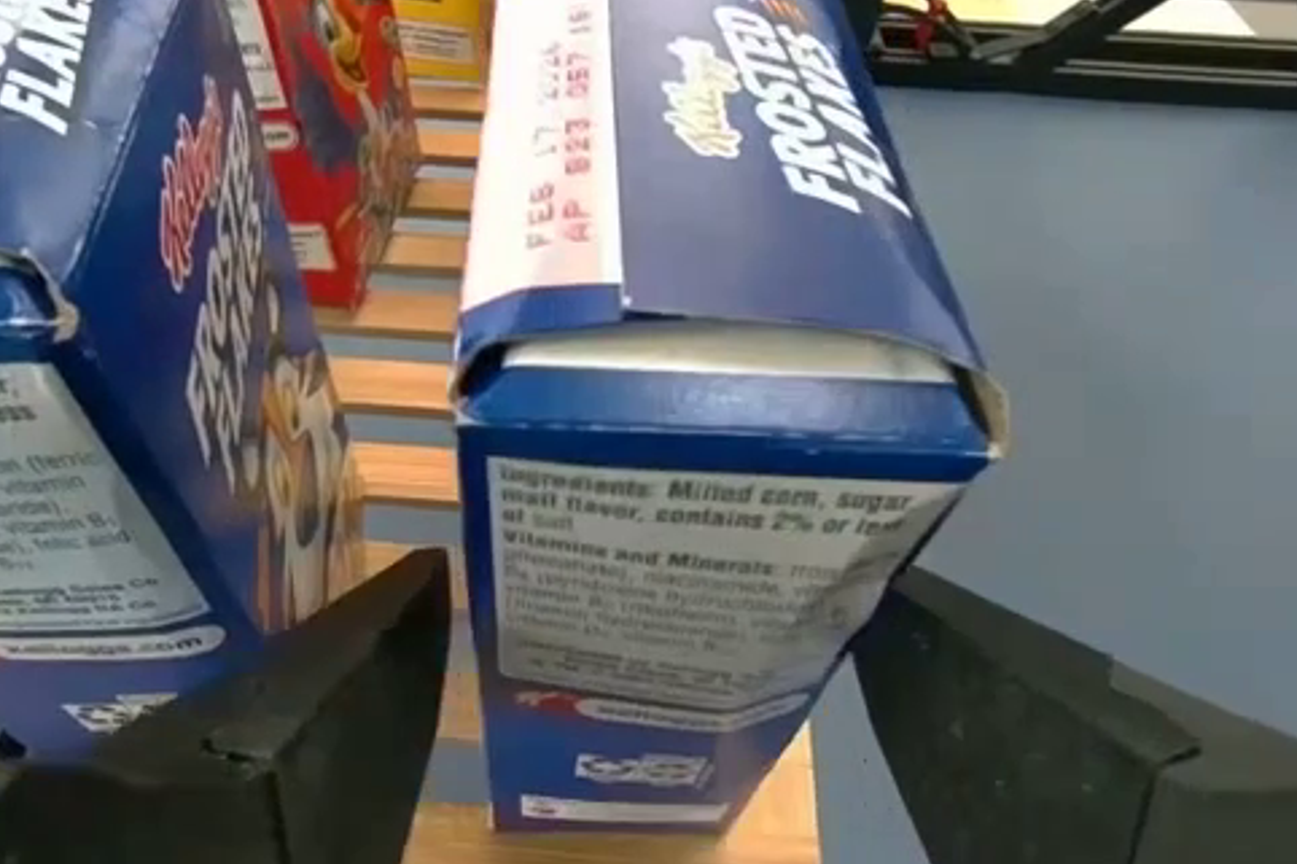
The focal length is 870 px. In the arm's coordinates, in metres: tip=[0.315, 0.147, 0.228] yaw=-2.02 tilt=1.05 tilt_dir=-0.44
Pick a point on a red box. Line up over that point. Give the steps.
Red box: pixel (340, 119)
Going straight down, the gripper lands at: (653, 585)
Gap right in the picture ~ -0.068 m
Gap up in the picture ~ 0.139 m
Picture right, in the arm's axes = (cos(yaw), sin(yaw)) = (cos(-2.02), sin(-2.02)) = (-0.434, -0.901)
Picture up, in the arm's axes = (-sin(yaw), cos(yaw)) = (0.901, -0.434)
Move = gap right * picture right + gap up * picture up = -0.068 * (-0.434, -0.901) + 0.139 * (0.901, -0.434) = (0.155, 0.001) m
Goal = tip + move = (0.315, 0.147) + (0.155, 0.001) = (0.470, 0.148) m
Length of the move = sqrt(0.155**2 + 0.001**2) = 0.155 m
Lined up before the move (within 0.02 m)? 0.155 >= 0.02, so no
